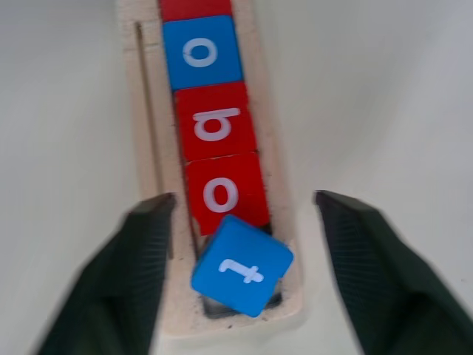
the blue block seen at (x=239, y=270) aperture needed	0.028 metres.
